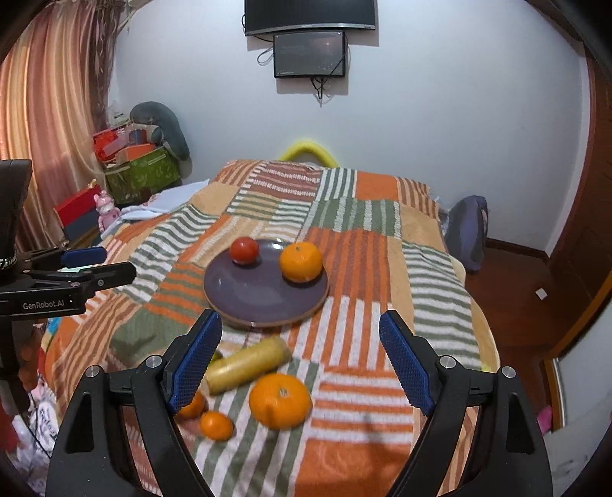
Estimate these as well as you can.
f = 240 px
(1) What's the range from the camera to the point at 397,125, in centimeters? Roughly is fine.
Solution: 112 cm
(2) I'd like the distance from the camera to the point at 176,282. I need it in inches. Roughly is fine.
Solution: 14 in
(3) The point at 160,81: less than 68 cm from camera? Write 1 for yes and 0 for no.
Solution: 0
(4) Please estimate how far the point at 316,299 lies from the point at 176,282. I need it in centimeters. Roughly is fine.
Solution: 24 cm
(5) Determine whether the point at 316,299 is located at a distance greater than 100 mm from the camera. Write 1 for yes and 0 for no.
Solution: 1
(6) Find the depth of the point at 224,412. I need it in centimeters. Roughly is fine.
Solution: 21 cm
